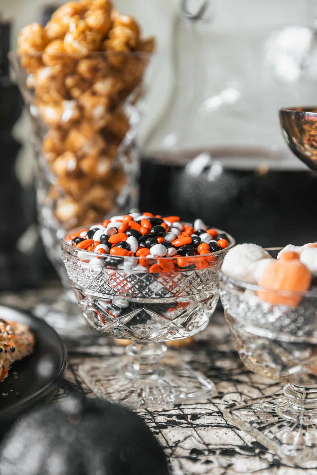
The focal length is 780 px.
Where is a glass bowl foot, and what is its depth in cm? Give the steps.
Position in the image: (146, 381)
Endpoints: (80, 373), (214, 388)
Size in the image = sqrt((214 - 80)^2 + (388 - 373)^2) = 135 px
True size: about 8.3 cm
Depth = focal length * true size / size in the image = 780 * 8.3 / 135 = 48.0 cm
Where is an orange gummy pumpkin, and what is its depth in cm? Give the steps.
Position in the image: (284, 281)
Endpoints: (261, 300), (303, 264)
Size in the image = sqrt((303 - 261)^2 + (300 - 264)^2) = 55 px
True size: about 2.7 cm
Depth = focal length * true size / size in the image = 780 * 2.7 / 55 = 38.3 cm
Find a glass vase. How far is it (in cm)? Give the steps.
Position in the image: (80, 148)
Endpoints: (65, 333), (90, 53)
Size in the image = sqrt((90 - 65)^2 + (333 - 53)^2) = 281 px
True size: about 19.9 cm
Depth = focal length * true size / size in the image = 780 * 19.9 / 281 = 55.2 cm
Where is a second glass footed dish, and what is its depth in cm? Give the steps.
Position in the image: (146, 321)
Endpoints: (133, 257), (164, 408)
Size in the image = sqrt((164 - 133)^2 + (408 - 257)^2) = 154 px
True size: about 8.6 cm
Depth = focal length * true size / size in the image = 780 * 8.6 / 154 = 43.6 cm
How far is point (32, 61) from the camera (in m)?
0.531
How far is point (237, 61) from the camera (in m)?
0.599
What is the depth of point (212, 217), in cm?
55.6
